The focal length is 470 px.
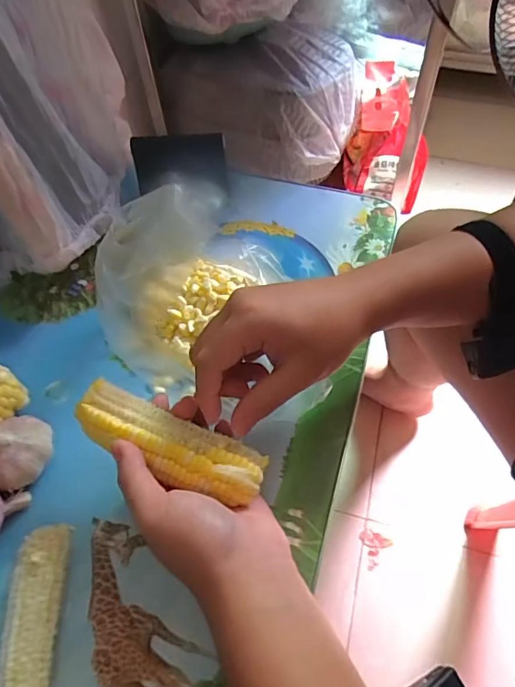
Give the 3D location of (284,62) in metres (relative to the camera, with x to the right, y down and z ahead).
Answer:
(0.048, -0.493, 0.751)

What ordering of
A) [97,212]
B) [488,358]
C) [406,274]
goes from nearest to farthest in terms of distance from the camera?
[406,274]
[488,358]
[97,212]

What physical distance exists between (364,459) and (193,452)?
0.603 m

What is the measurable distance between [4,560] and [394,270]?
0.335 metres

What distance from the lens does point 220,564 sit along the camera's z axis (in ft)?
0.869

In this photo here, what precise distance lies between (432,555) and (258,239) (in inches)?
23.51

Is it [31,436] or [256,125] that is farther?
[256,125]

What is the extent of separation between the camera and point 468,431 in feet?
2.734

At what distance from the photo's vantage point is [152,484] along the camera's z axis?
290 millimetres

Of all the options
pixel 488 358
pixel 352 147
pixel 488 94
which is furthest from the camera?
pixel 488 94

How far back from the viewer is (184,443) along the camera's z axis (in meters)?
0.316

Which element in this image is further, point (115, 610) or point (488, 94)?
point (488, 94)

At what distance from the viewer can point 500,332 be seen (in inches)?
13.64

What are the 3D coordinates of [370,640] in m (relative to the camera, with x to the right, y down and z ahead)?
(0.164, 0.412, 0.711)

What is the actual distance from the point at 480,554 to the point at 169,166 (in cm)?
74.5

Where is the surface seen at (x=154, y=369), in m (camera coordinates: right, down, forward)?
(-0.086, 0.018, 0.407)

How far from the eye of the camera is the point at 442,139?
53.49 inches

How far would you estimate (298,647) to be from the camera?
9.92 inches

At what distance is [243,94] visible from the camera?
0.775m

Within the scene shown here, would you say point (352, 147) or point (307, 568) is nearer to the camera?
point (307, 568)

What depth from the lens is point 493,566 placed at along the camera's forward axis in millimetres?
760

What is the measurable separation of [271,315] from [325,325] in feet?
0.123

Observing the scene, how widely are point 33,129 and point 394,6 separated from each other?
3.994ft
